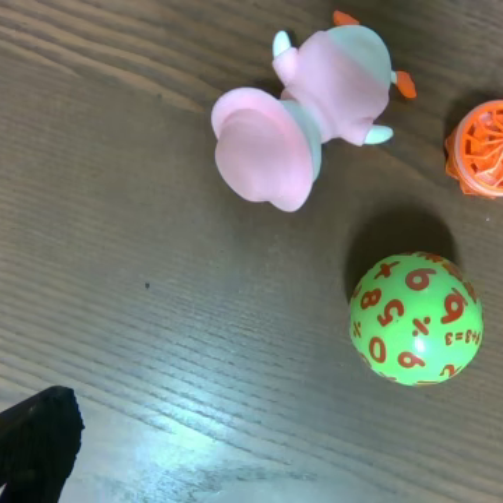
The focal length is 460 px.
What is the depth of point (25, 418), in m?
0.079
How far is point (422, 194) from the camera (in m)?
0.267
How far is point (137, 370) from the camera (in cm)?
25.9
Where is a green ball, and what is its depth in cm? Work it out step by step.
Location: (415, 305)
Opposite edges: (417, 253), (417, 384)
Size in the image = 384 - 253 = 131 px
Real size ≈ 6.2 cm
Depth = focal length * real size / size in the image = 460 * 6.2 / 131 = 21.8 cm
